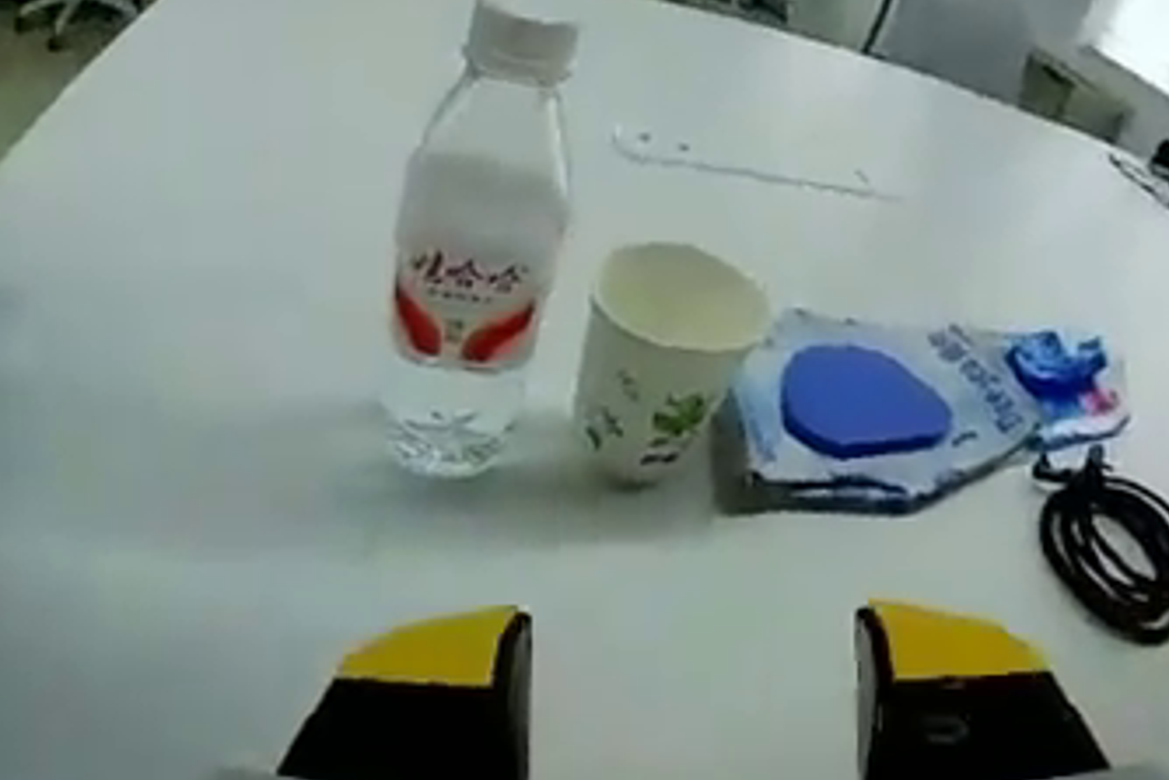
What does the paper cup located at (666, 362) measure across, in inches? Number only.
2.3
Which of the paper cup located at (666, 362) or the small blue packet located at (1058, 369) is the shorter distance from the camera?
paper cup
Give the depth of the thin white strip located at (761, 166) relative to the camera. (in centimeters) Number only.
64.6
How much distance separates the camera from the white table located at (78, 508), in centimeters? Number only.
18.8
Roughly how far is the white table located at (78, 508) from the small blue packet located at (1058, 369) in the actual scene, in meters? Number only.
0.550
